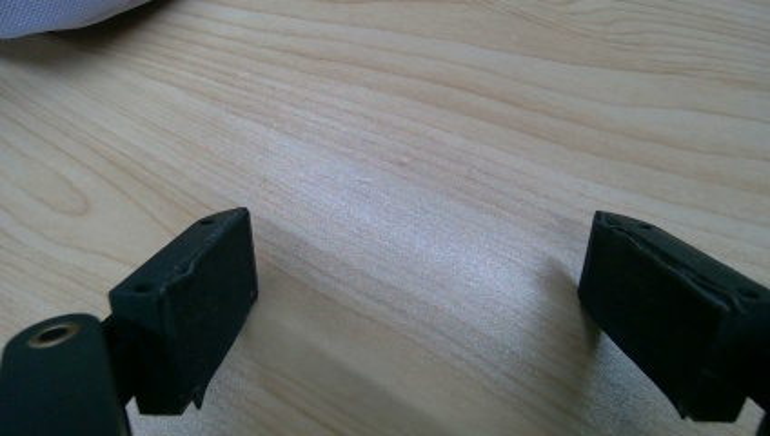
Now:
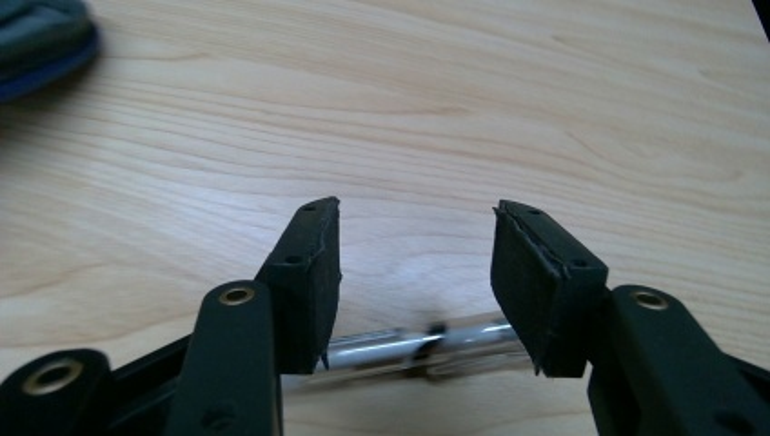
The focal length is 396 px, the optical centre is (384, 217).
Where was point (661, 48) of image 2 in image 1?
out of view
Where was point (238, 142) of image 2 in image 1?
out of view
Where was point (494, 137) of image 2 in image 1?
out of view
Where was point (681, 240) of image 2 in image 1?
out of view
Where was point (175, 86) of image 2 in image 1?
out of view
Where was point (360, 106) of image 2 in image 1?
out of view
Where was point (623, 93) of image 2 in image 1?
out of view
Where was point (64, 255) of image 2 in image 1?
out of view
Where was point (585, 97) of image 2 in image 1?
out of view
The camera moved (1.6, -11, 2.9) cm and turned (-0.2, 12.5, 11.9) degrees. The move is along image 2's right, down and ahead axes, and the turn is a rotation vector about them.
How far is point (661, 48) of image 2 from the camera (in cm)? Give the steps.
In image 1: out of view, so can't triangulate
Depth ≈ 20.3 cm
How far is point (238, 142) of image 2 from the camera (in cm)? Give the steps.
In image 1: out of view, so can't triangulate
Depth ≈ 14.9 cm
